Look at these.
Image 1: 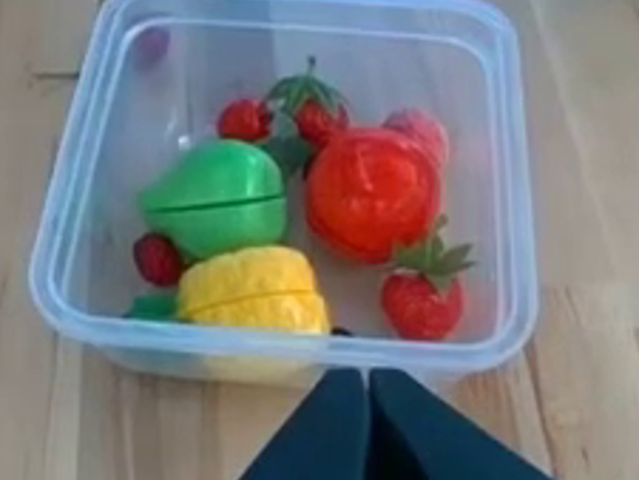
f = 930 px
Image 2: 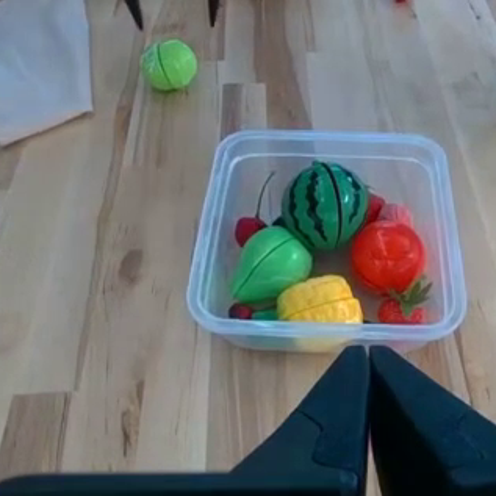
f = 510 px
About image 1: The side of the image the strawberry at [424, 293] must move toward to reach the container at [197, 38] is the left.
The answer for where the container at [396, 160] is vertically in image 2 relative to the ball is down.
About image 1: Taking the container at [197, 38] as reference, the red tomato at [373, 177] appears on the right side in the photo.
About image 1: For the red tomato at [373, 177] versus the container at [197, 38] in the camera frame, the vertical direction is down.
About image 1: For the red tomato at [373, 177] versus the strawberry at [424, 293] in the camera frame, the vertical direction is up.
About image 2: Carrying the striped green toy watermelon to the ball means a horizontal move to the left in the frame.
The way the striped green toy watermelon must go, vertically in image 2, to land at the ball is up.
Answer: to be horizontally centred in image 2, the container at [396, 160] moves left.
